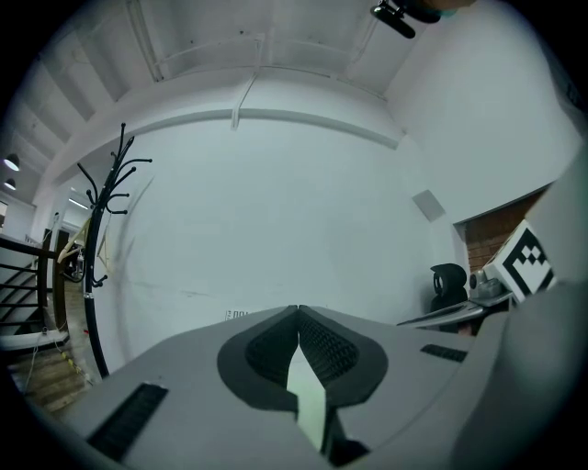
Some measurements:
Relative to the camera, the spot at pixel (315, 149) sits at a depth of 76.1 centimetres.
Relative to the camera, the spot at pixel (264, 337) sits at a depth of 6.6 centimetres.
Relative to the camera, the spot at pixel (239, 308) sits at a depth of 49.8 centimetres.
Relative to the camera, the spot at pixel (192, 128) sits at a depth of 68.9 centimetres.
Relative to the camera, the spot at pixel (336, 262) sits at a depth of 61.1 centimetres.
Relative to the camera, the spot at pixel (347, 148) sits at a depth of 81.0 centimetres.
